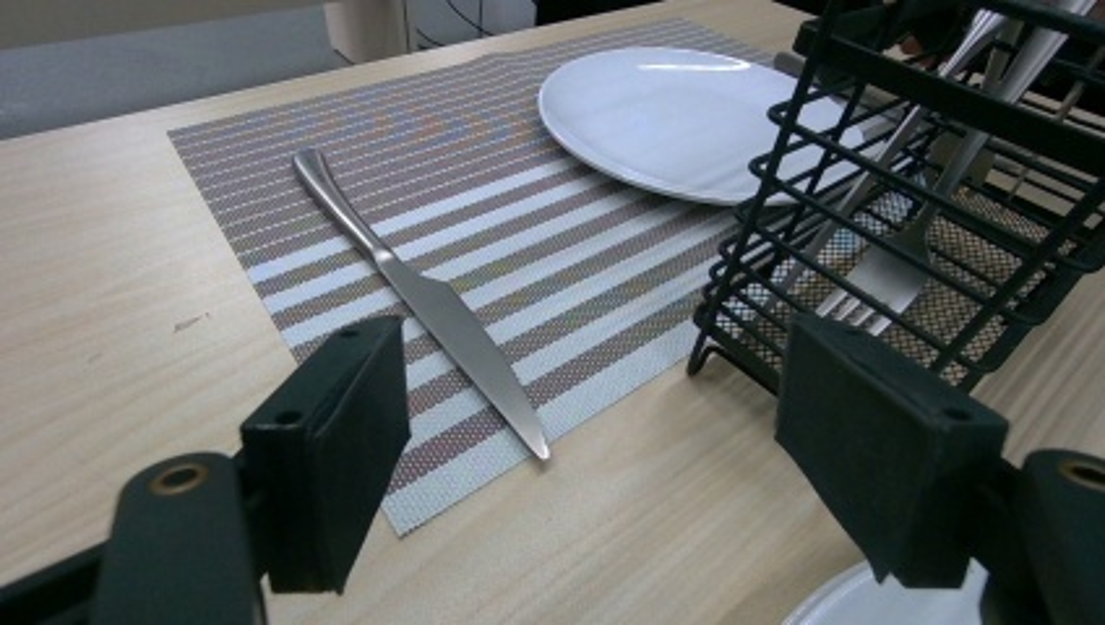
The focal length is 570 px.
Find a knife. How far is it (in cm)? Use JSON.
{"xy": [444, 313], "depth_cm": 23.5}
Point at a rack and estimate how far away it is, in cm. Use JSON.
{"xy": [996, 303], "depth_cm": 12.5}
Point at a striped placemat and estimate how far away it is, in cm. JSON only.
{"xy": [574, 253], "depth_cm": 27.7}
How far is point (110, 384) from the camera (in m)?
0.21
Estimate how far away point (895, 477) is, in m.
0.07
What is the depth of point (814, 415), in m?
0.09
